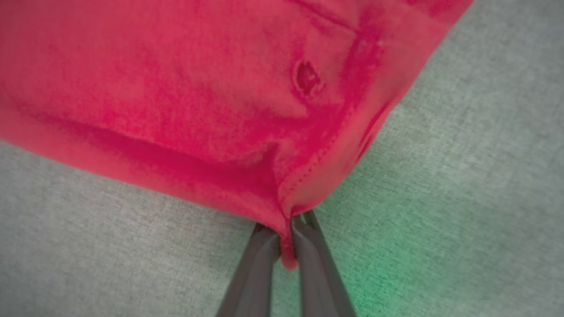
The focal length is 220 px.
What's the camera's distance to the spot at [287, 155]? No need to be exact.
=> 8 centimeters
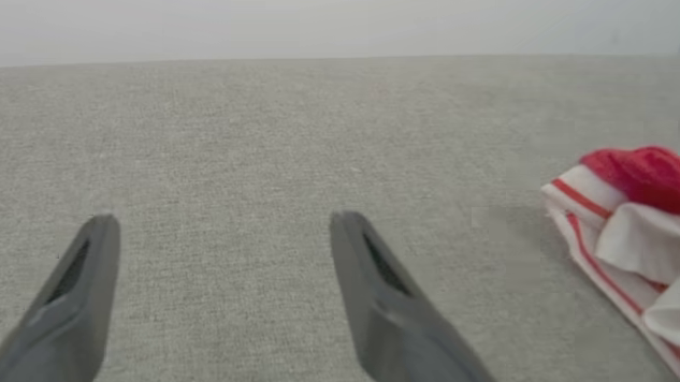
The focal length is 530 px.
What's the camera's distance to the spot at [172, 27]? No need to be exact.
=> 54 centimeters
